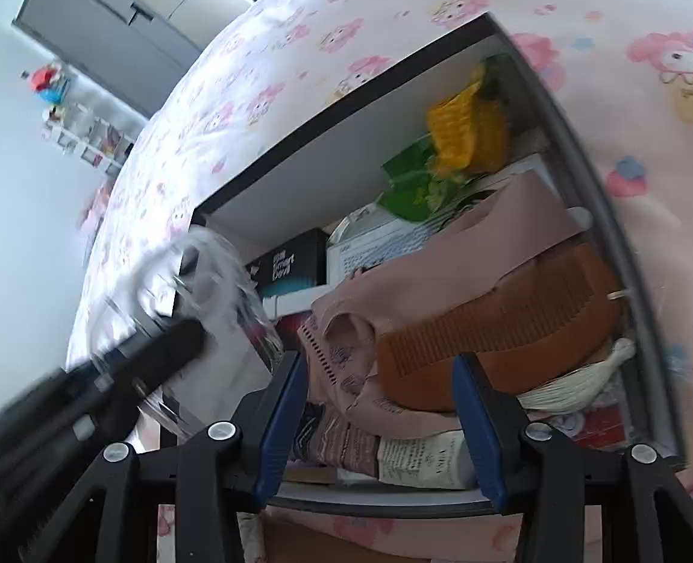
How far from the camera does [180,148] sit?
0.722 metres

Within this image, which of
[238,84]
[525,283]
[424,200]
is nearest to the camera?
[525,283]

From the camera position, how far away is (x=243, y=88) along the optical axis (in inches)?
24.09

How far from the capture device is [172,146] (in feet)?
2.617

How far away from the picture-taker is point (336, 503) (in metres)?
0.136

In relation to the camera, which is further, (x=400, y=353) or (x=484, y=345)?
(x=400, y=353)

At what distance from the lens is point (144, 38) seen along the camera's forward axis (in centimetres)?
190.4

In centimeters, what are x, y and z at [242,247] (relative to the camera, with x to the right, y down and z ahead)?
(-10.3, -3.3, 35.6)

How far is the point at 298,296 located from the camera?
0.267 meters

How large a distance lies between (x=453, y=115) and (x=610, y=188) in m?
0.106

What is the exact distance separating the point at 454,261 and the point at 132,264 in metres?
0.657

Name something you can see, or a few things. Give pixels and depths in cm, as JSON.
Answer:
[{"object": "soft pink cloth", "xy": [444, 243], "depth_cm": 18.4}, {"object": "wooden comb", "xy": [498, 334], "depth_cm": 15.6}]

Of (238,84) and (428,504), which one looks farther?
(238,84)

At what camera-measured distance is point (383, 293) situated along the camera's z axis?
0.193 metres

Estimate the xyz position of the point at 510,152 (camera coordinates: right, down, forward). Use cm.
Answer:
(10.1, -8.0, 20.6)

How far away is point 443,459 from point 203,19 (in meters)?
2.234

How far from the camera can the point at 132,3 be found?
5.387ft

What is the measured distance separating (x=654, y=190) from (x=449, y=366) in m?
0.158
